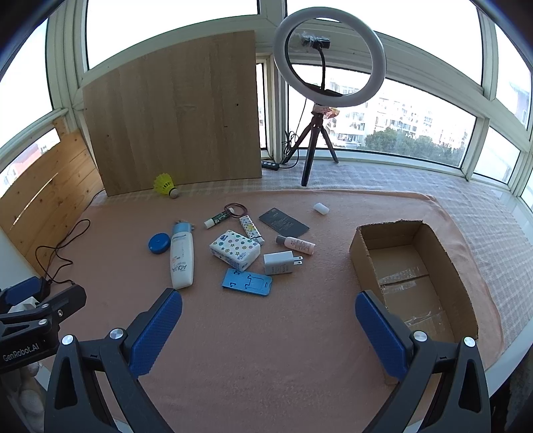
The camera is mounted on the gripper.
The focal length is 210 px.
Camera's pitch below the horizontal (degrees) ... 42
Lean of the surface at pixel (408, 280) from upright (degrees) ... 84
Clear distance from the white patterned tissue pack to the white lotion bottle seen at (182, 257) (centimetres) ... 3.5
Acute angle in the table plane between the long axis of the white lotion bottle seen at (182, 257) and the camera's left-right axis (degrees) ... 78
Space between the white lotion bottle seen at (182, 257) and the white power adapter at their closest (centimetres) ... 12.2
